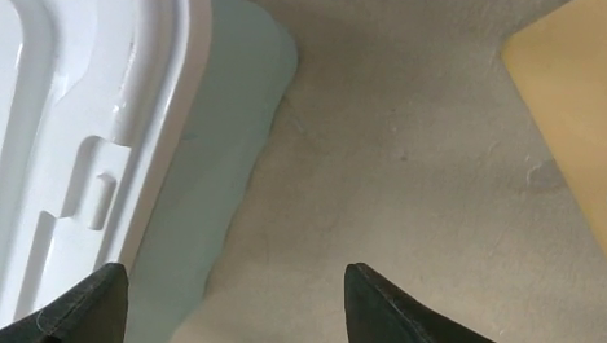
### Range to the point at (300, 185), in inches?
Estimated at 11.2 inches.

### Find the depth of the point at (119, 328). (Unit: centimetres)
Around 13.2 centimetres.

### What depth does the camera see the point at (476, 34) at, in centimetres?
Roughly 24.9 centimetres.

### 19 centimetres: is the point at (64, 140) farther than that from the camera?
no

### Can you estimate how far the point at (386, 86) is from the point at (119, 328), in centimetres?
About 17.3 centimetres, straight-line.

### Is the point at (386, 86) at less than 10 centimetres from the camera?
no

